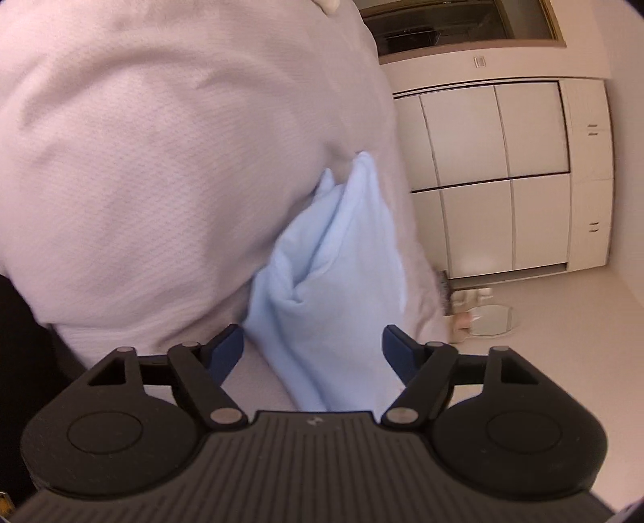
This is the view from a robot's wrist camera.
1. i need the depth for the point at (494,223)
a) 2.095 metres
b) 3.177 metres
a) 2.095 metres
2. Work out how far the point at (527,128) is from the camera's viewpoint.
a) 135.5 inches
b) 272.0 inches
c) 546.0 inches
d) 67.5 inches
d) 67.5 inches
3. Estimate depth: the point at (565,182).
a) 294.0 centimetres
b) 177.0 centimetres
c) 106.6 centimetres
b) 177.0 centimetres
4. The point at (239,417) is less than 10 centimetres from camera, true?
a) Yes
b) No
a) Yes
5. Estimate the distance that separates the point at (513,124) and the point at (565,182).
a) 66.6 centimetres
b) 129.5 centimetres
a) 66.6 centimetres
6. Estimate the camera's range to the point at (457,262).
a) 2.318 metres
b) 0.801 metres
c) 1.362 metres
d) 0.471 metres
a) 2.318 metres
